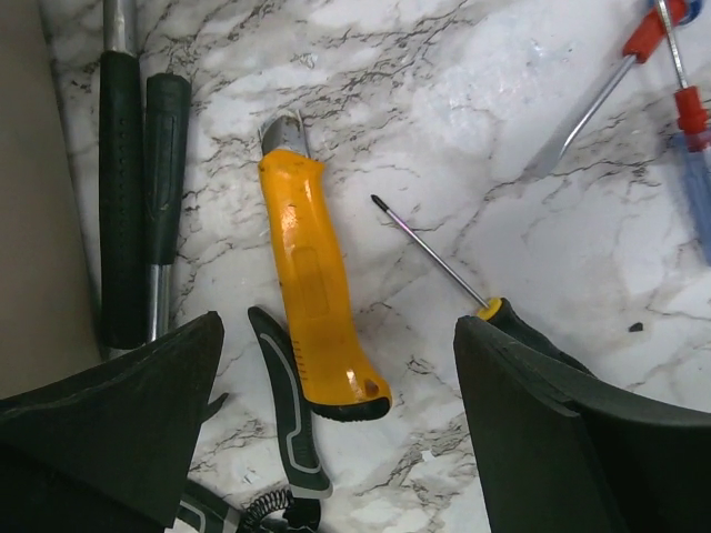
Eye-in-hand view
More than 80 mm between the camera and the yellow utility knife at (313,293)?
yes

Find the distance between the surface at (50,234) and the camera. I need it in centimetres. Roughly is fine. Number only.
17

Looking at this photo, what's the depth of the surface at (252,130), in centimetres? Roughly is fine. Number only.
19

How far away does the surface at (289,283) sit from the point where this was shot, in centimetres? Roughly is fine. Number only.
19

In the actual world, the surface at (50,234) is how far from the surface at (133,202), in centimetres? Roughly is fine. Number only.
3

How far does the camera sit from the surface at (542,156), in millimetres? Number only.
197

